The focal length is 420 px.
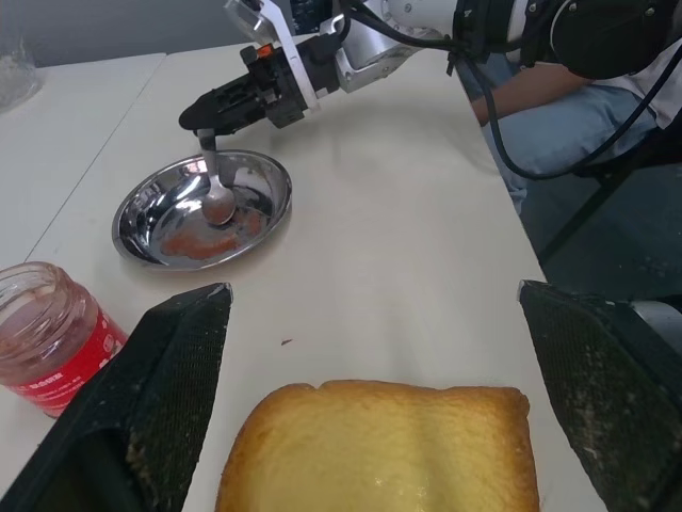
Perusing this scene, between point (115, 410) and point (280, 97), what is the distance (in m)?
0.320

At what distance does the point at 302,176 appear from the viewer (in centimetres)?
36.5

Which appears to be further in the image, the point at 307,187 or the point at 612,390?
the point at 307,187

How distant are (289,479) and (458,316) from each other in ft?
0.426

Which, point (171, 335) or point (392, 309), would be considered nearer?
point (171, 335)

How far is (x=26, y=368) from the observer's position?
0.638ft

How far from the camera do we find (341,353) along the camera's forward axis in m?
0.244

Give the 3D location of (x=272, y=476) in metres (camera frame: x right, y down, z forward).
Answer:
(-0.031, 0.097, 0.185)

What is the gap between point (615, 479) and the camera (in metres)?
0.068

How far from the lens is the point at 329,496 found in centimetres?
17.6

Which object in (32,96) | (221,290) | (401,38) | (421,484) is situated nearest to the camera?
(221,290)

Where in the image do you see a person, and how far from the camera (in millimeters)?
(554,96), 837 millimeters

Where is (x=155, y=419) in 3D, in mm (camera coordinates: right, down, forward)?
(-27, 24, 61)

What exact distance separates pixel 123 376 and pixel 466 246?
0.838ft

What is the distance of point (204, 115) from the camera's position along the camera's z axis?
0.354 m

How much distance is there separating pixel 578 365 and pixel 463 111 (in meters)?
0.372

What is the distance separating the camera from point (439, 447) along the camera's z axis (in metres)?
0.184

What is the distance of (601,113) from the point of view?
0.840 m
